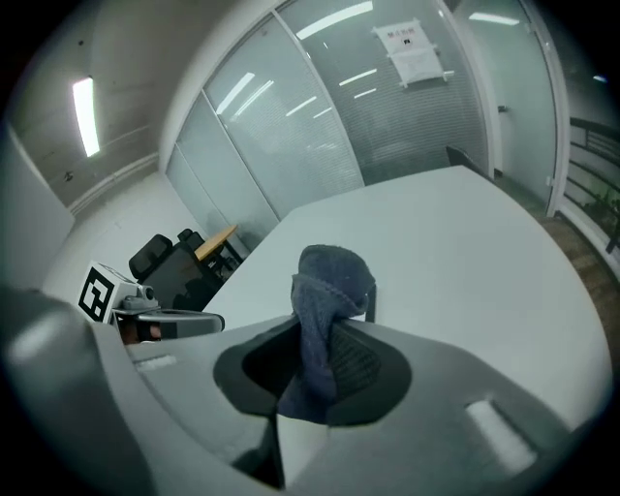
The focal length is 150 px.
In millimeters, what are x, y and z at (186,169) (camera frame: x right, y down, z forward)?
(-2152, -1290, 1876)

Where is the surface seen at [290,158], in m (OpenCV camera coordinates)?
(-0.217, -0.819, 1.268)

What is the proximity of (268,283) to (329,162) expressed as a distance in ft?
3.766

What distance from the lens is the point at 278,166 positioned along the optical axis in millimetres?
1358

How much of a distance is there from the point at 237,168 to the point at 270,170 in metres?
0.503

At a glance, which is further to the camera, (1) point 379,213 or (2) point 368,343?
(1) point 379,213

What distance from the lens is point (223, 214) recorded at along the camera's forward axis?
225.3 cm

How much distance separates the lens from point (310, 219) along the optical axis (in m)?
0.695

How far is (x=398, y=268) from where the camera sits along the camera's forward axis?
0.890ft

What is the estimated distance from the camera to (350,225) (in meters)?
0.490

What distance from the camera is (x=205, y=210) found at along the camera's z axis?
2404 mm

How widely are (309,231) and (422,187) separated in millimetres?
483

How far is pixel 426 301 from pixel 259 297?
1.305 feet

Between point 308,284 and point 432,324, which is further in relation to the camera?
point 432,324

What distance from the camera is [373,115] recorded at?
32.51 inches

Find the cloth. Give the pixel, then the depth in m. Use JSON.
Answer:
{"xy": [323, 310], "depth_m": 0.090}

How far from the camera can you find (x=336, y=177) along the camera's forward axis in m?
1.240

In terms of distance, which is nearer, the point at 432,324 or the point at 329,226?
the point at 432,324
